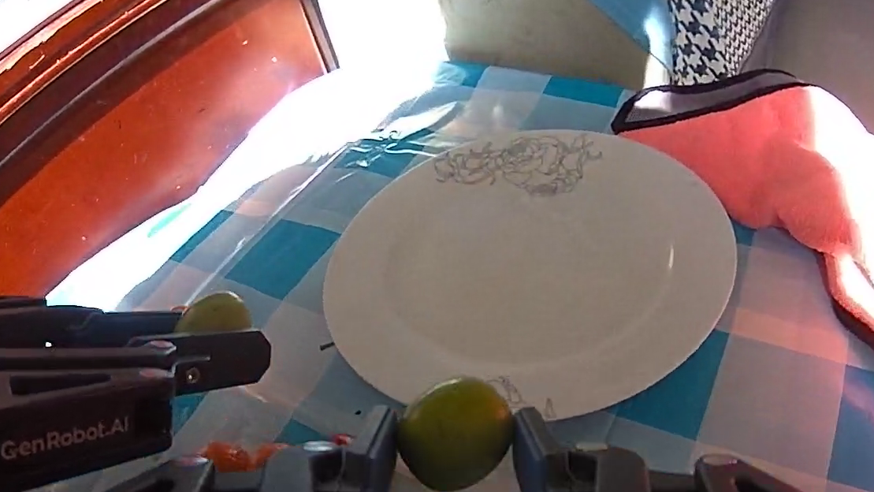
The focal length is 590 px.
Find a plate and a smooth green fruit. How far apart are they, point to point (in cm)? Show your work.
Plate: at (562, 266), depth ~ 28.7 cm
Smooth green fruit: at (457, 434), depth ~ 13.5 cm
Gap in the image plane ~ 6.9 cm
Depth gap = 28.7 - 13.5 = 15.2 cm
Total distance = sqrt(gap in the image plane**2 + depth gap**2) = sqrt(6.9**2 + 15.2**2) = 16.7 cm
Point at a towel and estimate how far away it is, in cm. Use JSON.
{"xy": [781, 152], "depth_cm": 28.1}
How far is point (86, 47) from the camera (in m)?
0.32
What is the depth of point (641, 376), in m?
0.22
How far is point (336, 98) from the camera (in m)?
0.49
